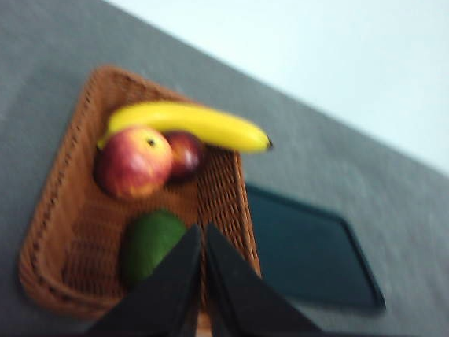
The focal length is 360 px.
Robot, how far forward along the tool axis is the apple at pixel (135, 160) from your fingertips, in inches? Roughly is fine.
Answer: 8 in
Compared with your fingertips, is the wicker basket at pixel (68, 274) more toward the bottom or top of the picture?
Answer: bottom
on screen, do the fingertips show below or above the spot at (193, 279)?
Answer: above
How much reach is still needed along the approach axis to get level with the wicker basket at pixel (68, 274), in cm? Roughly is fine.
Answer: 13 cm
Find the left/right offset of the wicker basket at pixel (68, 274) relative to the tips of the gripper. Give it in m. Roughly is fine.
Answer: left by 0.11 m
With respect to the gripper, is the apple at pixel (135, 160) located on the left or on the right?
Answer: left
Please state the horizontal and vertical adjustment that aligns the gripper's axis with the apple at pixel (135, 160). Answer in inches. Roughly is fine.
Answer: left by 2 in and down by 2 in
